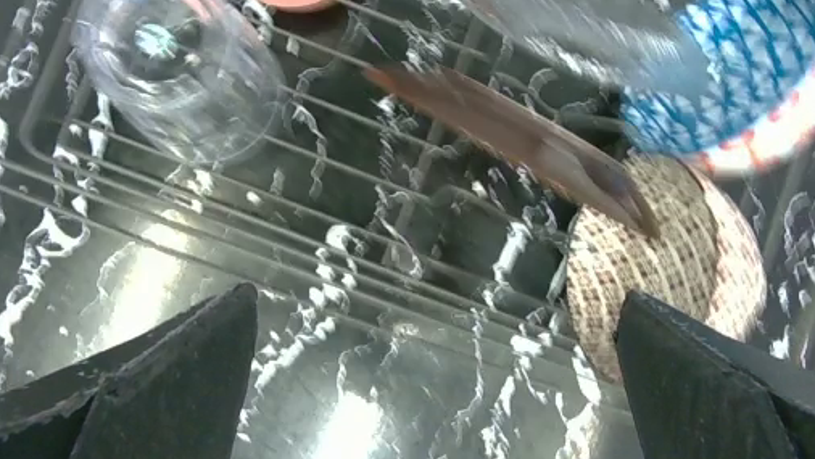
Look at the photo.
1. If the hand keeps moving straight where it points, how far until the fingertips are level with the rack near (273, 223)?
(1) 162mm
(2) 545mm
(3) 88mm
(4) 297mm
1
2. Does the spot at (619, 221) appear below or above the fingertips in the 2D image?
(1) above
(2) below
1
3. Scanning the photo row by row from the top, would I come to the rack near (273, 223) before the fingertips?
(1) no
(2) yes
2
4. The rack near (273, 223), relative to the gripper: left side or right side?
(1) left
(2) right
1
